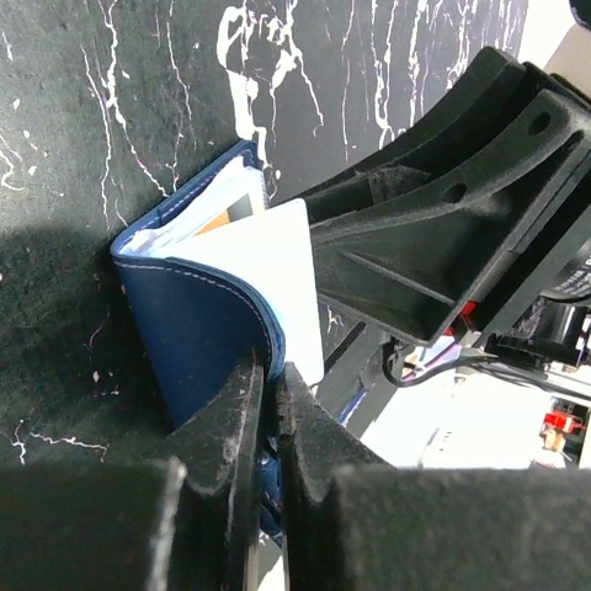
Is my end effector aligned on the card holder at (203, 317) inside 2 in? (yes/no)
yes
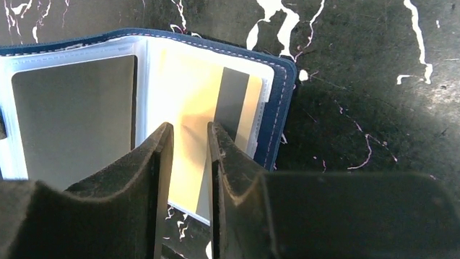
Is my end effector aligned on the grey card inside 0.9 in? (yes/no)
no
